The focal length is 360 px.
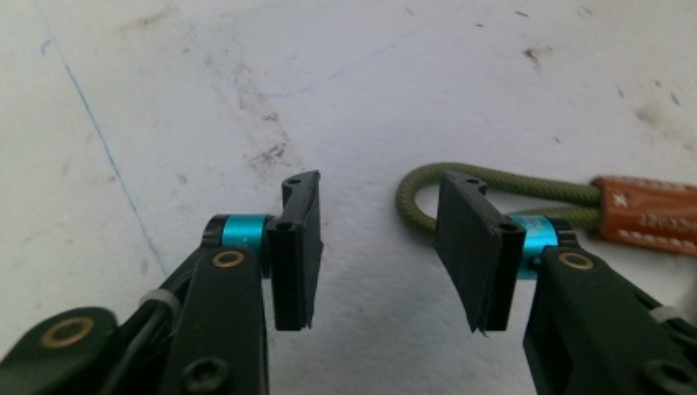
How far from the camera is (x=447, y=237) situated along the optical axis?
96 mm

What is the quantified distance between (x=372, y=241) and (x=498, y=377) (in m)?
0.056

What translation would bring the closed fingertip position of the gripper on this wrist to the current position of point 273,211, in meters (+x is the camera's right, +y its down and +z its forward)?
(-0.036, -0.002, 0.014)

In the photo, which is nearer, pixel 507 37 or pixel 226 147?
pixel 226 147

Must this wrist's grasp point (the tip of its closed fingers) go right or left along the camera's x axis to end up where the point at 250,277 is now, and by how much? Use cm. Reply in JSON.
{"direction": "left", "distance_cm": 2.7}

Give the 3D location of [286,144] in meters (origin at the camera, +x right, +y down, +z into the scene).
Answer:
(-0.024, -0.021, 0.139)

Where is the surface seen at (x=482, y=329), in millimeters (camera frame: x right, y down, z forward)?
(30, 29, 79)

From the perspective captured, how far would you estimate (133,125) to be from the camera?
0.144 metres

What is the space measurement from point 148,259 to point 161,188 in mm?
27

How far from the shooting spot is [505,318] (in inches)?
3.03

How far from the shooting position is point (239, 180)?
13.3 centimetres

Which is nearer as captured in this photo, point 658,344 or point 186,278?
point 658,344

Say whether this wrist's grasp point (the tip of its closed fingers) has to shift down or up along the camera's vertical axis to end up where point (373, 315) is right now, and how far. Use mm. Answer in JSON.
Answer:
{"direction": "down", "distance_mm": 30}

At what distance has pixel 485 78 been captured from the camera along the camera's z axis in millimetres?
150

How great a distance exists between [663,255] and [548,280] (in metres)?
0.086

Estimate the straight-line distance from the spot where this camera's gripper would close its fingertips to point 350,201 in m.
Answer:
0.019

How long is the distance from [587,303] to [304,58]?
139 millimetres

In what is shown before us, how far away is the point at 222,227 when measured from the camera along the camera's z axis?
3.20 inches

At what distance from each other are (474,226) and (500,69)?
0.101m

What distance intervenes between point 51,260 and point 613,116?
21.6 centimetres

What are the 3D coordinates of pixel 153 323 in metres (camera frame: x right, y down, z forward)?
(-0.033, 0.022, 0.061)

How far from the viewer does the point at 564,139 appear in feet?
0.452

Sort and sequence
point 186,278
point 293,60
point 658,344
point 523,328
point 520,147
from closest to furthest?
point 658,344
point 186,278
point 523,328
point 520,147
point 293,60

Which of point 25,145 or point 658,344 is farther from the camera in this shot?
point 25,145

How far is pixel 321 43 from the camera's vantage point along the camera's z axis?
0.526 ft

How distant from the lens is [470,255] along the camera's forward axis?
83mm

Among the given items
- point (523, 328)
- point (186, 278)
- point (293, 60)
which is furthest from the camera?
point (293, 60)
